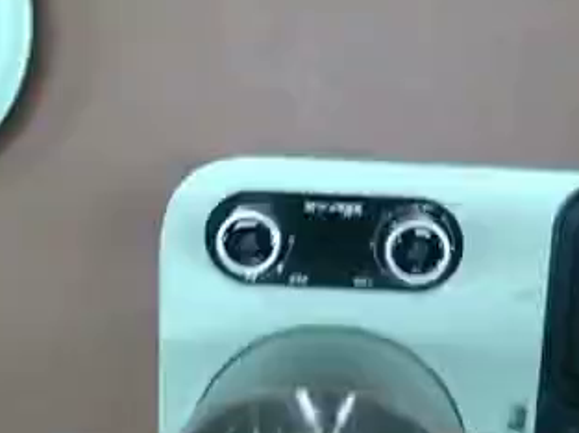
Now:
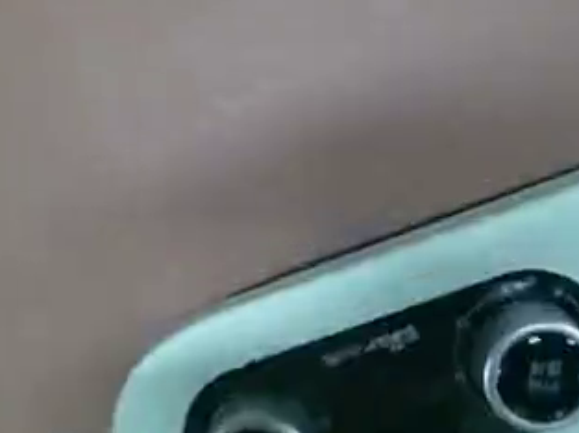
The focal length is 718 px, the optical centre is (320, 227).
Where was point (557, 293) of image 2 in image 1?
[442, 218]
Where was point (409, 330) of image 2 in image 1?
[358, 206]
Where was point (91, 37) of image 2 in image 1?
out of view
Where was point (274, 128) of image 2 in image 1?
[325, 77]
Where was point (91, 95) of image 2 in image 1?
[228, 12]
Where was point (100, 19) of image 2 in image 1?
out of view
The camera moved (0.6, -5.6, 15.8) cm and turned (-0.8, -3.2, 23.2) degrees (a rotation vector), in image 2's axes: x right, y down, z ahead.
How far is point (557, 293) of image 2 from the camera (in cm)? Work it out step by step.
In image 1: (442, 218)
Lens distortion: small
With the camera's turn undone = (442, 218) rotated by (0.8, 3.2, -23.2) degrees = (467, 152)
Parallax in y = 152 - 293 = -141 px
Pixels from centre = 152 - 227 = -75 px
Depth = (focal length * move down - pixels from centre * move ahead) / parallax = (718 * (-5.6) - (-75) * 15.8) / (-141) = (-4020.8 - (-1185)) / (-141) = -2835.8 / (-141) = 20.1 cm
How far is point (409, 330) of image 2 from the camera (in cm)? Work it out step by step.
In image 1: (358, 206)
Lens distortion: small
With the camera's turn undone = (358, 206) rotated by (0.8, 3.2, -23.2) degrees = (384, 175)
Parallax in y = 175 - 330 = -155 px
Pixels from centre = 175 - 227 = -52 px
Depth = (focal length * move down - pixels from centre * move ahead) / parallax = (718 * (-5.6) - (-52) * 15.8) / (-155) = (-4020.8 - (-821.6)) / (-155) = -3199.2 / (-155) = 20.6 cm
